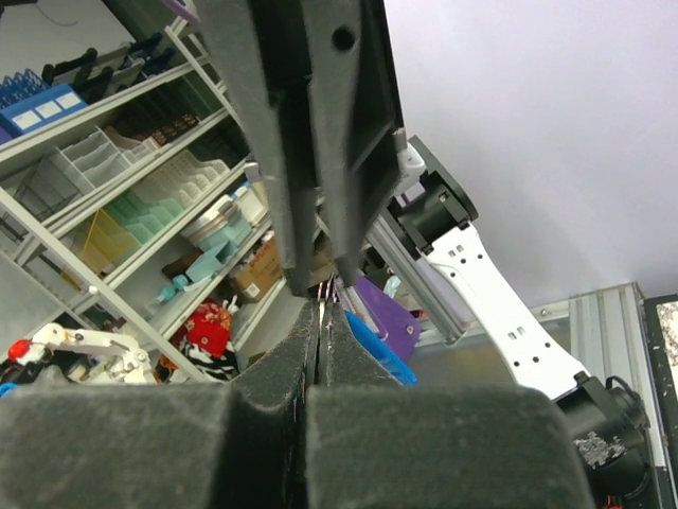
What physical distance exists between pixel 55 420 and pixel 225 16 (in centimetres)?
15.0

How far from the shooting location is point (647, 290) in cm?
61.6

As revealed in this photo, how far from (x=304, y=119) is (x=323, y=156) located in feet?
0.113

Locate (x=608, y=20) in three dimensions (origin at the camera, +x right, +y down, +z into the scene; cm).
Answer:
(28.5, -25.2, 43.9)

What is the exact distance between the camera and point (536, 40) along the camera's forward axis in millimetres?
474

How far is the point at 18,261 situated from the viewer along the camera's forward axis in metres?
1.823

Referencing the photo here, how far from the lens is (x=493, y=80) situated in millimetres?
517

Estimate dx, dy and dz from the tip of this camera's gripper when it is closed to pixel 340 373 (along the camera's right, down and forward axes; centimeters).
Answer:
(0.6, 0.4, -6.4)

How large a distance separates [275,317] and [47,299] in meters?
1.266

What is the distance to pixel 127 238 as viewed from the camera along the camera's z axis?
187.9cm

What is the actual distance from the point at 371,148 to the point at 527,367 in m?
0.336

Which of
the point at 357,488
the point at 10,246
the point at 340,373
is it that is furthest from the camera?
the point at 10,246

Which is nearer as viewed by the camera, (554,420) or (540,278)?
(554,420)

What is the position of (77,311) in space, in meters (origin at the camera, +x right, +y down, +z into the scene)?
(-1.238, 0.255, 1.930)

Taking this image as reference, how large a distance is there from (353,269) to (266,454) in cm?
9.0

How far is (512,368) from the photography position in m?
0.416

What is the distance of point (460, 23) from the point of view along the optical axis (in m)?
0.491

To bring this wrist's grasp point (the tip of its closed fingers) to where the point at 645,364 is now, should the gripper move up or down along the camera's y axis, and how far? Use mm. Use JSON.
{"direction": "down", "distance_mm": 115}

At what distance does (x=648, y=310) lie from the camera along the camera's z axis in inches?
22.85

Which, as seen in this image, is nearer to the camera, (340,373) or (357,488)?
(357,488)

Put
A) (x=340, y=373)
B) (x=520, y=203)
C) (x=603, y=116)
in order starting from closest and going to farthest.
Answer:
1. (x=340, y=373)
2. (x=603, y=116)
3. (x=520, y=203)

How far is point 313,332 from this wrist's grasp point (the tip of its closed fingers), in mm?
35

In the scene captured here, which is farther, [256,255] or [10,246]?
[256,255]

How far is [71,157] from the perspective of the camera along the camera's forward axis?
6.165ft

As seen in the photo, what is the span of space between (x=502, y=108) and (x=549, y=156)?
91 mm

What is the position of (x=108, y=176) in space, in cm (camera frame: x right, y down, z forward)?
(-111.5, -38.3, 197.0)

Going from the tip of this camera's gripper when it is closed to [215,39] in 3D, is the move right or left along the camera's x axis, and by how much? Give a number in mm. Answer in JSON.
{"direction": "left", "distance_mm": 39}
